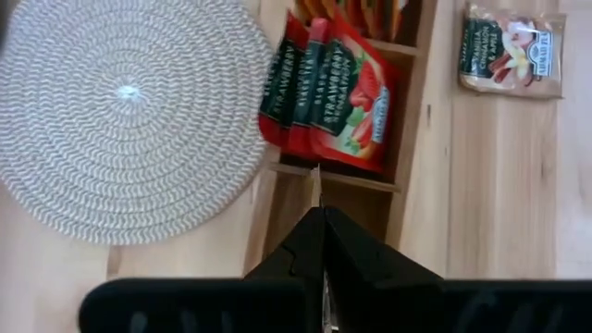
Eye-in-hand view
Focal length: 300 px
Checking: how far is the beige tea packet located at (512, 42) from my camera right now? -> 0.210 m.
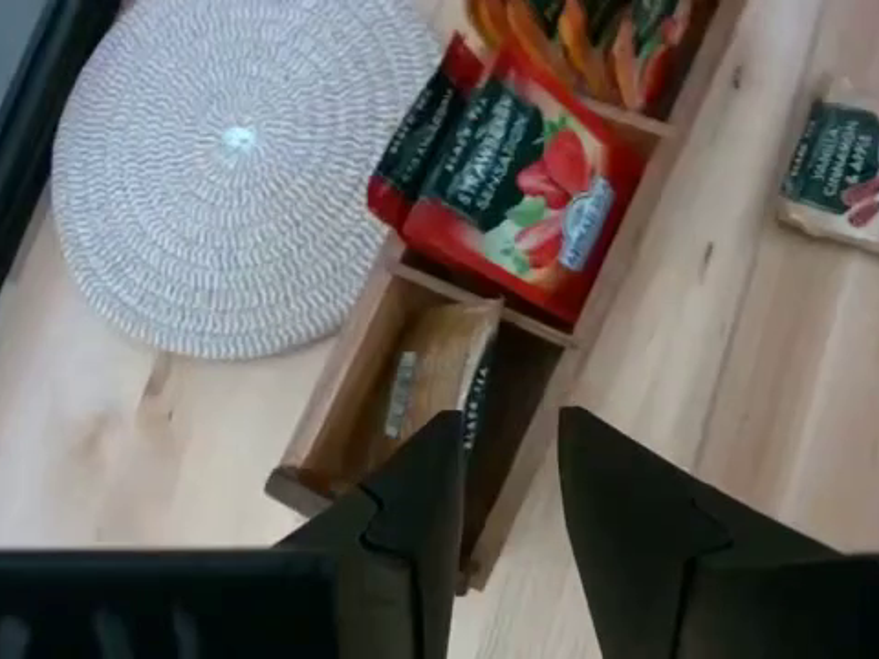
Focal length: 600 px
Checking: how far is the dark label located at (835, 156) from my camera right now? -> 0.224 m.
